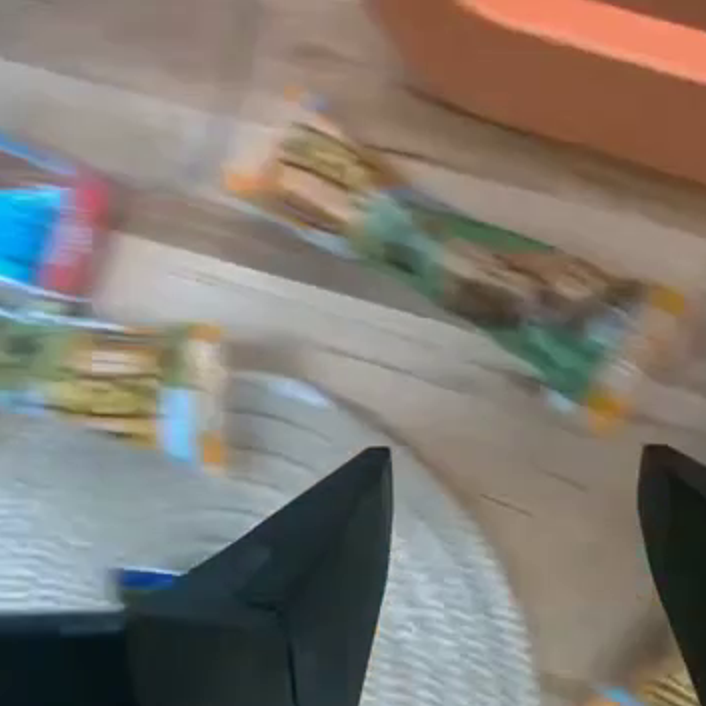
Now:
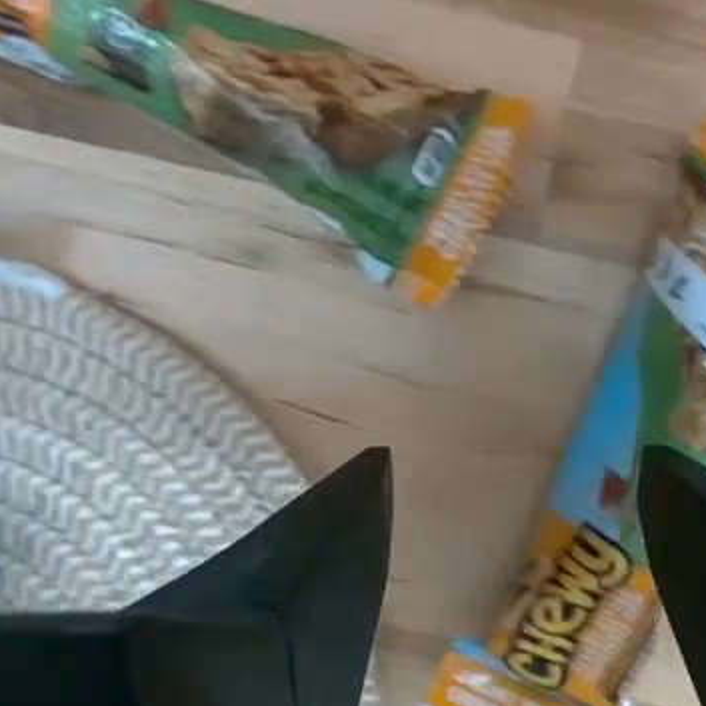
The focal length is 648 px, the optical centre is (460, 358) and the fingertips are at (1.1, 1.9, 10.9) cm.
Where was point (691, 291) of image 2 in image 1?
out of view
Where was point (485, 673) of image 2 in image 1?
out of view
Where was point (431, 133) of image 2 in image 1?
[609, 311]
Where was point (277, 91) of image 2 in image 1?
[509, 281]
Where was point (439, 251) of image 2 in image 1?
[608, 392]
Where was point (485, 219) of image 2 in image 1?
[642, 370]
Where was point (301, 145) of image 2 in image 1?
[522, 318]
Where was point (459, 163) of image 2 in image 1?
[629, 332]
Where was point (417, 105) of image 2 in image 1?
[603, 292]
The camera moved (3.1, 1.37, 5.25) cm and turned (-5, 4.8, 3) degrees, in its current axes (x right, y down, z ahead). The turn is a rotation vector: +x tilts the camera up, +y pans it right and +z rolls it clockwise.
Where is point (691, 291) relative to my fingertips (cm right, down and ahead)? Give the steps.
Match in image 1: out of view, so can't triangulate
Depth ≈ 12.4 cm
Right of the camera = (x - centre x) * depth / focal length = (691 - 460) * 12.4 / 648 = 4.4 cm
Down from the camera = (y - centre y) * depth / focal length = (291 - 358) * 12.4 / 648 = -1.3 cm
From the fingertips = (right, down, depth) - fingertips = (4.4, -1.3, 12.4) - (1.1, 1.9, 10.9) = (3.3, -3.2, 1.5) cm
Would closing now pinch that exact spot? no
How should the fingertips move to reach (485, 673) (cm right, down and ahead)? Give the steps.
Match in image 1: out of view, so can't triangulate
Depth ≈ 13.3 cm
Right of the camera = (x - centre x) * depth / focal length = (485 - 460) * 13.3 / 648 = 0.5 cm
Down from the camera = (y - centre y) * depth / focal length = (673 - 358) * 13.3 / 648 = 6.5 cm
From the fingertips = (right, down, depth) - fingertips = (0.5, 6.5, 13.3) - (1.1, 1.9, 10.9) = (-0.6, 4.6, 2.4) cm
Would closing now pinch that exact spot? no
